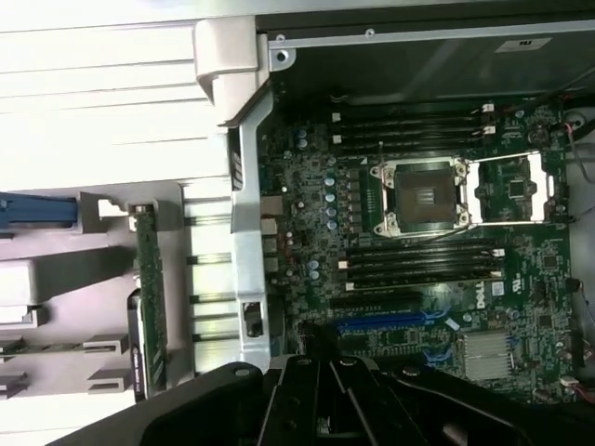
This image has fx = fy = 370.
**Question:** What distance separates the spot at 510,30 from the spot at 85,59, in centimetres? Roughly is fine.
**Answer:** 38

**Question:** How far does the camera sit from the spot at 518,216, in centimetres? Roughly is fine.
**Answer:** 35

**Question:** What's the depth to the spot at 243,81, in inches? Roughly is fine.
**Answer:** 8

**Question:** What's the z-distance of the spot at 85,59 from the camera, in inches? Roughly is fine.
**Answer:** 14

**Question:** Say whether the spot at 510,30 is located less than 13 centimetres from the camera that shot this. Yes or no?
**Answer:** no

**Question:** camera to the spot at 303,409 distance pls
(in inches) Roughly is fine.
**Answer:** 3

